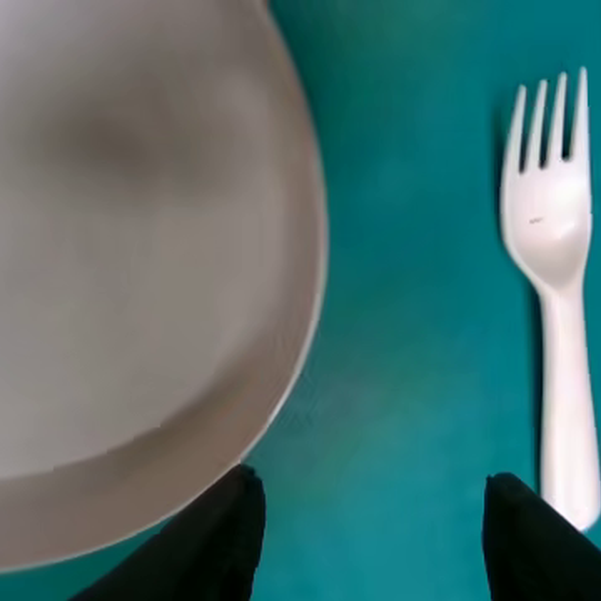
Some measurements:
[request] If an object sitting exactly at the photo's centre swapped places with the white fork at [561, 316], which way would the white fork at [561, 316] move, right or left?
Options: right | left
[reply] left
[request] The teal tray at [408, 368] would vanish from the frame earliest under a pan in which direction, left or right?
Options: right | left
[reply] left
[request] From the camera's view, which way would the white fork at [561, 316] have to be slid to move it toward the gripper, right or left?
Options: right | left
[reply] left
